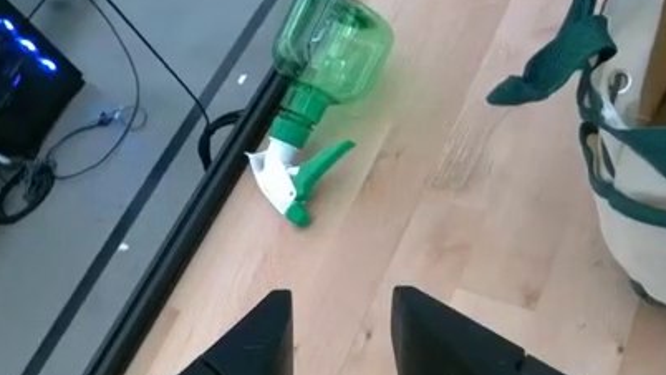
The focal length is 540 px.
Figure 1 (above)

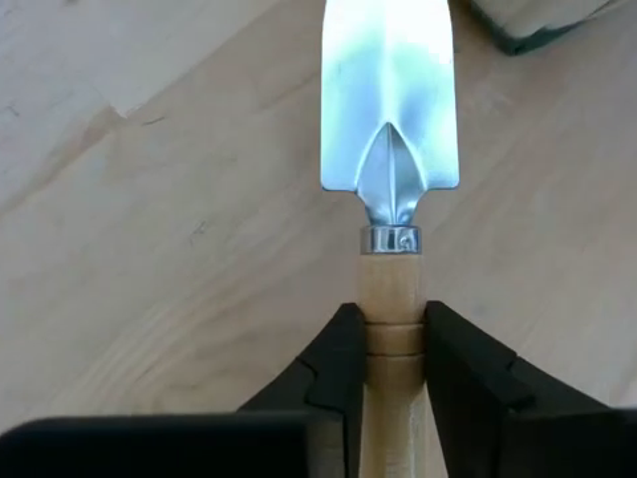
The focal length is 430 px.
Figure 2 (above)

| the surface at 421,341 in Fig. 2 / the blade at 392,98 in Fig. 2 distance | 55 mm |
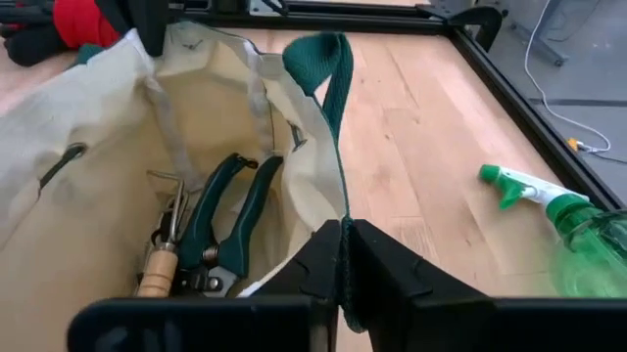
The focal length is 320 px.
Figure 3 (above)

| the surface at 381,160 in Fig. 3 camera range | 321 mm |
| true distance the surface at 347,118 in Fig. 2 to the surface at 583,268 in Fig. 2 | 124 mm |
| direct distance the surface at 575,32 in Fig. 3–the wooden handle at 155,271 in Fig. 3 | 3743 mm |
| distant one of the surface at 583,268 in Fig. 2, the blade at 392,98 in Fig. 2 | the surface at 583,268 in Fig. 2 |
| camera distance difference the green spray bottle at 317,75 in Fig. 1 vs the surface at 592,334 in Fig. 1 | 115 mm |
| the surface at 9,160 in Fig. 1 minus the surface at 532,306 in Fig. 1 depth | 1811 mm |
